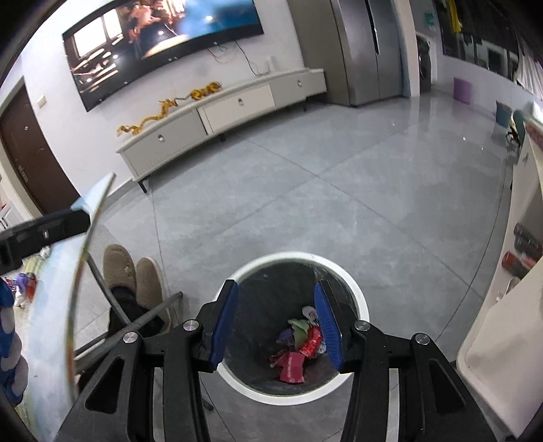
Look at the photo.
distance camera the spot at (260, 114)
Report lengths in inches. 58.0 inches.
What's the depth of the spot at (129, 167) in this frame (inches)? 45.4 inches.
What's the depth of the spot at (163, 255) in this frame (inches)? 32.6 inches.
